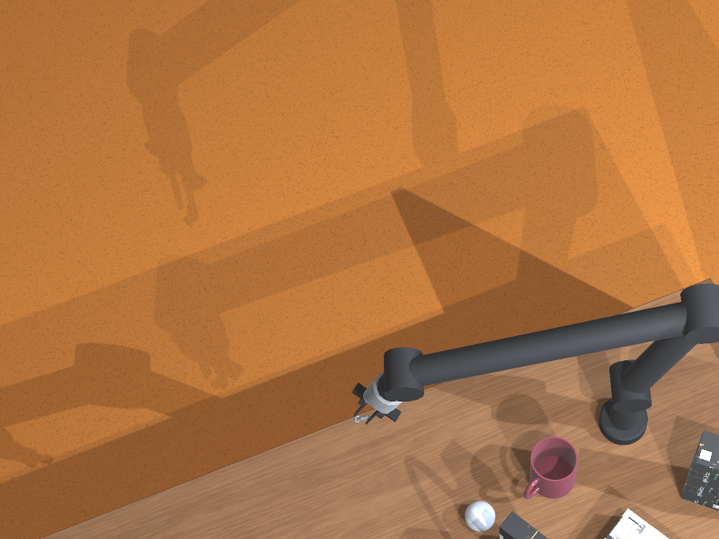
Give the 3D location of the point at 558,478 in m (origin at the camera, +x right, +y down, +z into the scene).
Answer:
(0.379, 0.397, 2.631)

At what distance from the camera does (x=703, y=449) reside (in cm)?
241.0

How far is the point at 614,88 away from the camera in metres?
3.722

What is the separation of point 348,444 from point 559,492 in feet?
1.379

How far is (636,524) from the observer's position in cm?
252.1

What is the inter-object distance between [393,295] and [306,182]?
411mm

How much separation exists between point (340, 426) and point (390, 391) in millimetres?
361

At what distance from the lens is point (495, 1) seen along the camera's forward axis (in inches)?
152.99

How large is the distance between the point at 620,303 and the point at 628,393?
101.4 cm

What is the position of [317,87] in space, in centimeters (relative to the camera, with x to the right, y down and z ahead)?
(-11.5, -50.2, 381.7)

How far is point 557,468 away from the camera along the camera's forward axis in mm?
2640

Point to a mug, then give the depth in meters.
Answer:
(552, 468), 2.641 meters

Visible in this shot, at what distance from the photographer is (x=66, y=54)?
155.56 inches

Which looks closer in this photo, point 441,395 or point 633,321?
point 633,321

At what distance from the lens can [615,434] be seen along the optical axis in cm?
262.6

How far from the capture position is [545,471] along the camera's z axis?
264.0cm

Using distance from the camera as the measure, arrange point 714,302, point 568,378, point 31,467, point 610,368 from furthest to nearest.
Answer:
point 31,467 → point 568,378 → point 610,368 → point 714,302

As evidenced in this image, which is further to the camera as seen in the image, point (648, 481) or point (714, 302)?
point (648, 481)
